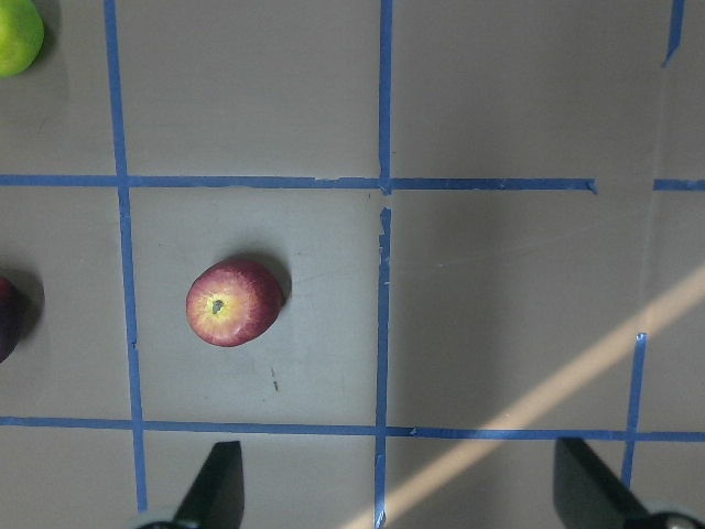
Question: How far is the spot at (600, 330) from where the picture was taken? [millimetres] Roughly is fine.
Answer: 475 millimetres

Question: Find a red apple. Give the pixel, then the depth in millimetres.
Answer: (232, 303), 422 millimetres

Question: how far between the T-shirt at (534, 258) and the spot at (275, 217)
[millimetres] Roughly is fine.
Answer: I can't see the T-shirt here.

